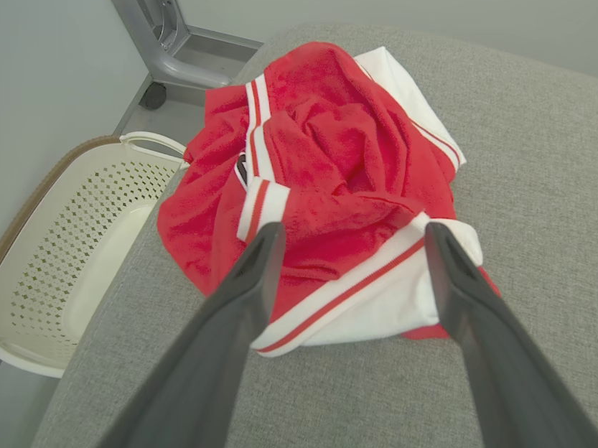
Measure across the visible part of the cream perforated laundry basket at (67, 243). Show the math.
Actual size ≈ 32.9 cm
Opposite edges: (0, 359), (133, 132)
Size in pixels = √((133 − 0)² + (359 − 132)²) = 263 px
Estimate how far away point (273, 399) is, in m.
0.189
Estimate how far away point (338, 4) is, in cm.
61.7
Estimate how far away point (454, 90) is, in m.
0.303
